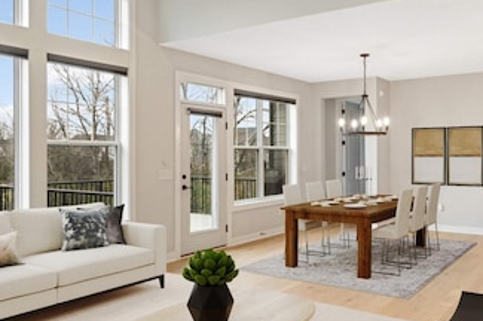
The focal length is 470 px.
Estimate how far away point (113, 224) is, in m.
4.41
